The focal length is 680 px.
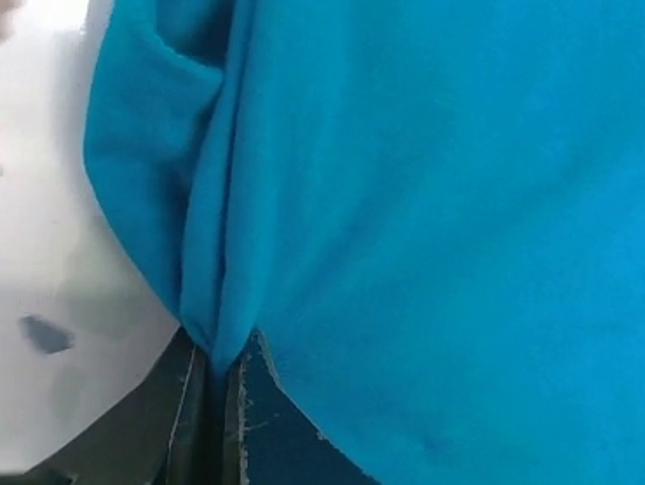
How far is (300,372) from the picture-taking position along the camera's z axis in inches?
6.16

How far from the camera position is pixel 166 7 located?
12.6 centimetres

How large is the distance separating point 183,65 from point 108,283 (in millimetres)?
47

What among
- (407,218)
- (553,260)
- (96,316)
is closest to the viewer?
(96,316)

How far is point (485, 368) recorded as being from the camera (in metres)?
0.182

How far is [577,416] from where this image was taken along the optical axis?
20.3 centimetres

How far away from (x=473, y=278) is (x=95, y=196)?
3.70 inches

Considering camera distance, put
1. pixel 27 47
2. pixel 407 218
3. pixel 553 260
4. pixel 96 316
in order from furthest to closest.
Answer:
pixel 553 260 → pixel 407 218 → pixel 96 316 → pixel 27 47

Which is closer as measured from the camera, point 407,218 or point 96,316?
point 96,316

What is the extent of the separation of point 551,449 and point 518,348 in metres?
0.037

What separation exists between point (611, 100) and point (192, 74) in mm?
112

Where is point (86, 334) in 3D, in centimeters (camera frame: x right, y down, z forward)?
(-5.0, 1.9, 13.9)

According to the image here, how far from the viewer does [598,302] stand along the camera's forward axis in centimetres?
19.6

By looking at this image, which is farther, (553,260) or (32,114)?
(553,260)

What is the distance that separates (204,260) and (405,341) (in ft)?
0.196

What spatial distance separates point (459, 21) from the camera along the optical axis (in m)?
0.154

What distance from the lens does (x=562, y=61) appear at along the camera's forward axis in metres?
0.171

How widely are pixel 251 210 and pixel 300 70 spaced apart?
31 millimetres

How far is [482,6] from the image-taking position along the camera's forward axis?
15.6 cm

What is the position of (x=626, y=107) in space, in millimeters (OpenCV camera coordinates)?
(79, -35, 183)

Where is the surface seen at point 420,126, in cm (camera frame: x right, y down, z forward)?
(2.2, -2.6, 15.7)

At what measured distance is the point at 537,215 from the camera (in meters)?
0.178
